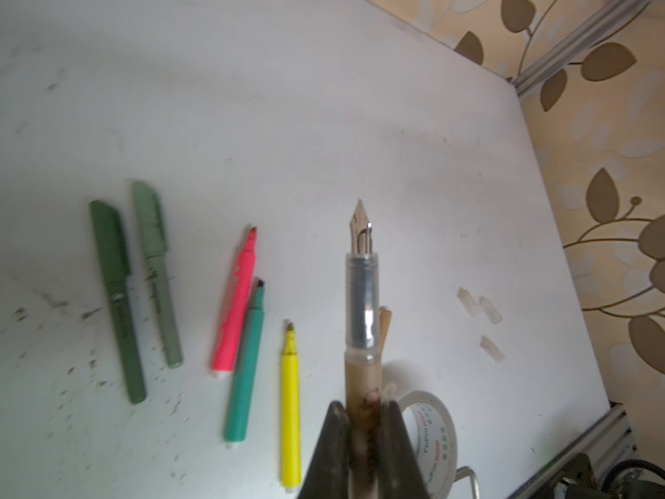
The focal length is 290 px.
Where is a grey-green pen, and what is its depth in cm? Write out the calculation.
Pixel: (160, 284)
Endpoints: (144, 182), (173, 367)
Size in pixels = sqrt((173 - 144)^2 + (367 - 182)^2) = 187 px
Actual size ≈ 13.6 cm
Distance from the camera = focal length * actual size / size in pixels = 290 * 13.6 / 187 = 21.1 cm
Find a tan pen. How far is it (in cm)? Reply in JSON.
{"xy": [361, 305], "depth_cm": 8.3}
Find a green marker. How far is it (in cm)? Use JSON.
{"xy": [244, 368], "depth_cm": 22.9}
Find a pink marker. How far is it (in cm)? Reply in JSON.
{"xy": [235, 305], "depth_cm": 23.5}
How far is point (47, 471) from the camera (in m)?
0.170
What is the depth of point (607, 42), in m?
0.611
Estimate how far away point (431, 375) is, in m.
0.340
